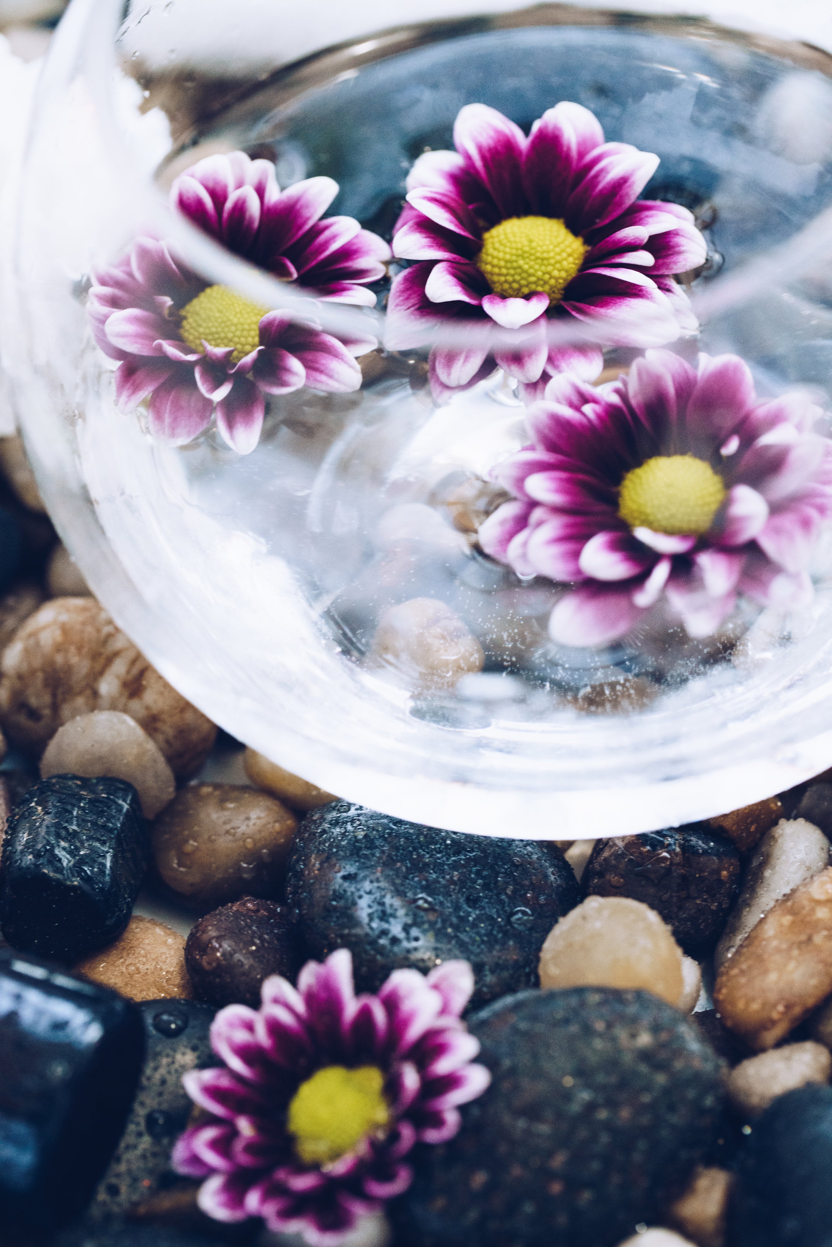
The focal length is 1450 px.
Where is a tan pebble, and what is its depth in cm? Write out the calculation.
Location: (613, 949)
Edge pixels: (545, 942), (681, 958)
Size in pixels = √((681 − 545)² + (958 − 942)²) = 137 px
Actual size ≈ 2.1 cm
Depth = focal length × actual size / size in pixels = 1450 × 2.1 / 137 = 22.2 cm
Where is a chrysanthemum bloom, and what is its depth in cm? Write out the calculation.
Location: (535, 252)
Edge pixels: (393, 282), (695, 227)
Size in pixels = √((695 − 393)² + (282 − 227)²) = 307 px
Actual size ≈ 5.0 cm
Depth = focal length × actual size / size in pixels = 1450 × 5.0 / 307 = 23.6 cm
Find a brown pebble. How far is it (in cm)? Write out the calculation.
Location: (222, 844)
Edge pixels: (153, 855), (294, 830)
Size in pixels = √((294 − 153)² + (855 − 830)²) = 143 px
Actual size ≈ 2.6 cm
Depth = focal length × actual size / size in pixels = 1450 × 2.6 / 143 = 26.4 cm
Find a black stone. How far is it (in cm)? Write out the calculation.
Location: (423, 898)
Edge pixels: (288, 873), (555, 920)
Size in pixels = √((555 − 288)² + (920 − 873)²) = 271 px
Actual size ≈ 4.4 cm
Depth = focal length × actual size / size in pixels = 1450 × 4.4 / 271 = 23.5 cm
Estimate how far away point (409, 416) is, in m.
0.257
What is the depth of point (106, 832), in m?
0.247
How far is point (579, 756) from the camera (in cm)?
23.2
